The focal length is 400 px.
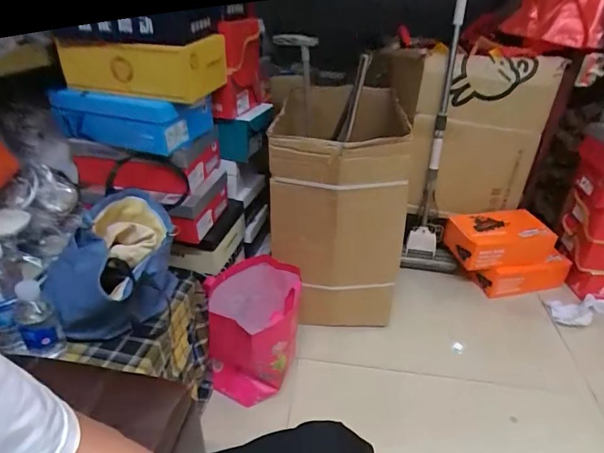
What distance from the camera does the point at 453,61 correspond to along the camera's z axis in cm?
119.1

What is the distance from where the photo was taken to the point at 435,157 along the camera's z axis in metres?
1.318

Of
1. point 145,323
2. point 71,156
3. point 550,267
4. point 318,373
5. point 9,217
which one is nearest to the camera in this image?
point 145,323

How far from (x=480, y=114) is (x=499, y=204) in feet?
1.084

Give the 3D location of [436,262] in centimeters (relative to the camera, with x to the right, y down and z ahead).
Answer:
(49.4, 13.3, 146.4)

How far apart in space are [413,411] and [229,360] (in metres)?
0.495

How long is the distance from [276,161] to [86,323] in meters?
0.548

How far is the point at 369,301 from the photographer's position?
120.8cm

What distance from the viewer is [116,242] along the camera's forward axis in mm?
797

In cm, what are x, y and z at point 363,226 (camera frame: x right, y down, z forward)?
(16.5, -0.1, 107.3)

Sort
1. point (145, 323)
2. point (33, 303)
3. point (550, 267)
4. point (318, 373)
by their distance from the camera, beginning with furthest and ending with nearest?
point (550, 267) > point (318, 373) > point (145, 323) > point (33, 303)

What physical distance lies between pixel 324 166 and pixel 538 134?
784 mm

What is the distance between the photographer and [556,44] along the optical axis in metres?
1.148

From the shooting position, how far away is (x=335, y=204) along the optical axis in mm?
1047

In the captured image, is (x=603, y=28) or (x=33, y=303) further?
(x=603, y=28)

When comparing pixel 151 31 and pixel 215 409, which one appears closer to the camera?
pixel 151 31

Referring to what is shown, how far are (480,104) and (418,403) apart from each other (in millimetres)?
915

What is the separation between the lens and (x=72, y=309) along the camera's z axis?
0.741m

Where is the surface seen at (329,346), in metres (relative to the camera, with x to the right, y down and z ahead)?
(0.085, 0.362, 1.202)

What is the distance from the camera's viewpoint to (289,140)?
3.103ft

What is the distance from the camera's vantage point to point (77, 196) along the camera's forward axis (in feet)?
3.426

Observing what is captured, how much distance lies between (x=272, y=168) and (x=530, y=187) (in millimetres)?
1033

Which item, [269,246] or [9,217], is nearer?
[9,217]
